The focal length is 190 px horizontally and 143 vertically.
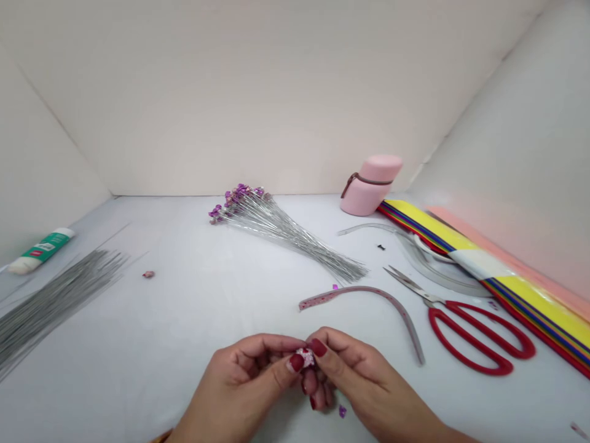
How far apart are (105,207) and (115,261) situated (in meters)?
0.229

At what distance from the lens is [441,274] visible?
1.188ft

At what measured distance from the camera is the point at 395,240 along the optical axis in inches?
16.41

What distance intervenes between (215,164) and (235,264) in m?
0.870

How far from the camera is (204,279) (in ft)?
0.884

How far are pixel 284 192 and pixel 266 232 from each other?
0.410 m

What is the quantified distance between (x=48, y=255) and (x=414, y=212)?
2.352 feet

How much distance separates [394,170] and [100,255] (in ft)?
1.880

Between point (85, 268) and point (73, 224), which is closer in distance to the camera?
point (85, 268)

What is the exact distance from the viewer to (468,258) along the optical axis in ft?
1.225

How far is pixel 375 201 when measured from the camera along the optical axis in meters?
0.470

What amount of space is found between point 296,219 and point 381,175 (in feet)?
0.647

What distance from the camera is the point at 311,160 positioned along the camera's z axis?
1045 millimetres

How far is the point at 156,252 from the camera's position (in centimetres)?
29.2

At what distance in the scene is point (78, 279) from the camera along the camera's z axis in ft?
0.749

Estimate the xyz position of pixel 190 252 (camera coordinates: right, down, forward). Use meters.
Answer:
(-0.182, 0.072, 0.306)

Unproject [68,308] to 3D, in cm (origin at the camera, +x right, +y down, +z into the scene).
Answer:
(-29.7, 15.4, 19.7)

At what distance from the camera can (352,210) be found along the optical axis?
479 millimetres

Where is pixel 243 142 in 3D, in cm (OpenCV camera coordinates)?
(-36.3, -74.2, 130.7)
